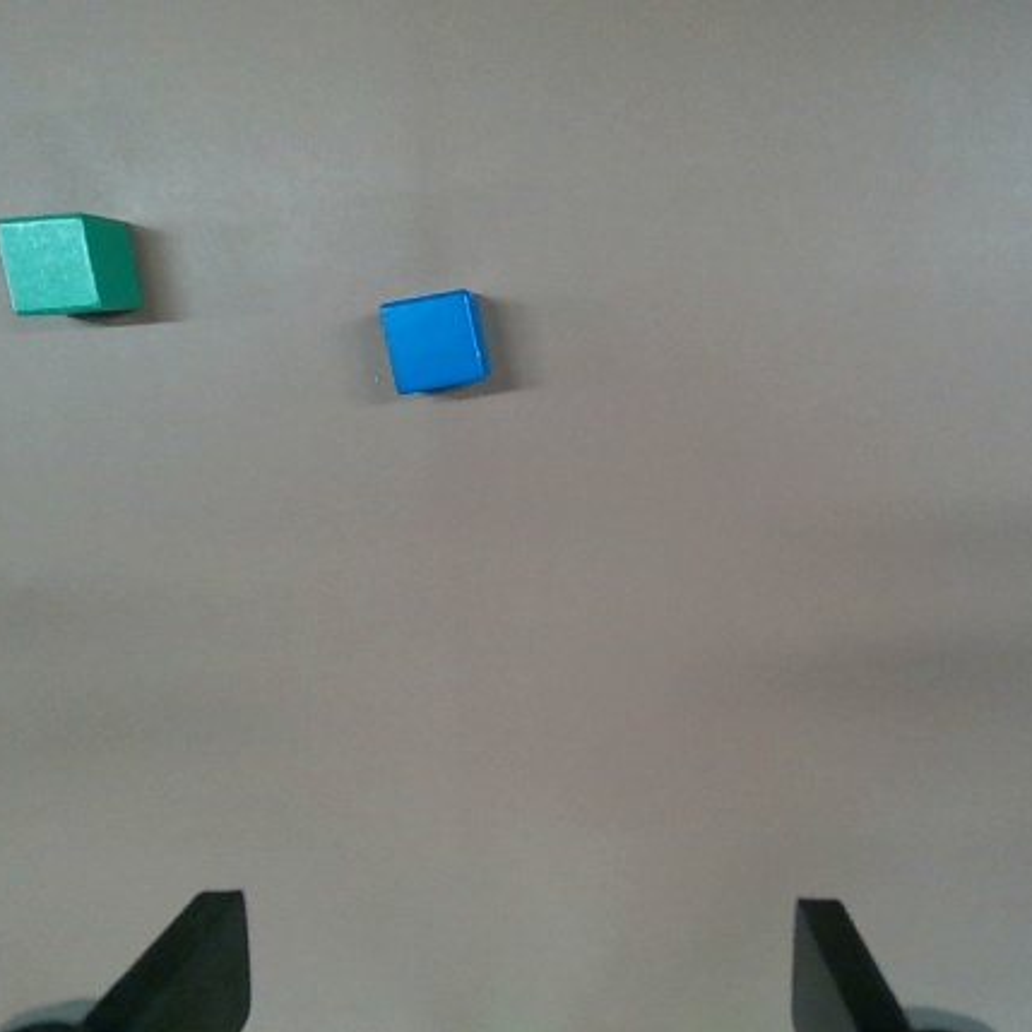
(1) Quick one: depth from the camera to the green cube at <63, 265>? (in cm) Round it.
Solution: 49 cm
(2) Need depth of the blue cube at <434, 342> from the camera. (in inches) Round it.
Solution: 20 in
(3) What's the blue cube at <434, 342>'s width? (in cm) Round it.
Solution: 6 cm
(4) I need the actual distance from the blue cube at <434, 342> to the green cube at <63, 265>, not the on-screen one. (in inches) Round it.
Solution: 8 in
